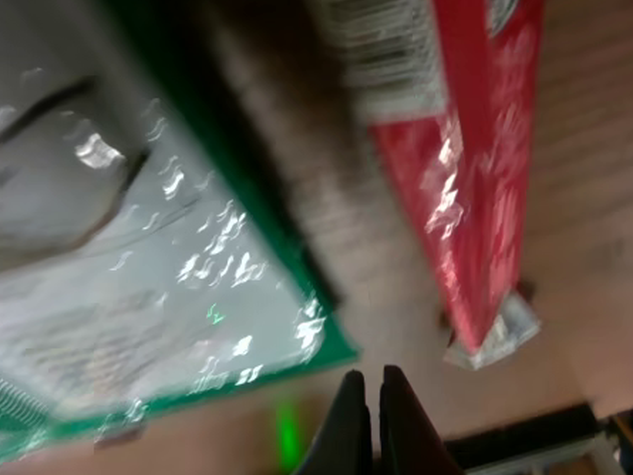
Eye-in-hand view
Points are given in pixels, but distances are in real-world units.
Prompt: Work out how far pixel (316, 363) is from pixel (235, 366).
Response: 23 millimetres.

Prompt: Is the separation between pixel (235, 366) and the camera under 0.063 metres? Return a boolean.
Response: False

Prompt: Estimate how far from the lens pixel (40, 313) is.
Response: 83 millimetres.

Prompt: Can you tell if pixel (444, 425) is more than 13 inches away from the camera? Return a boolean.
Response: False

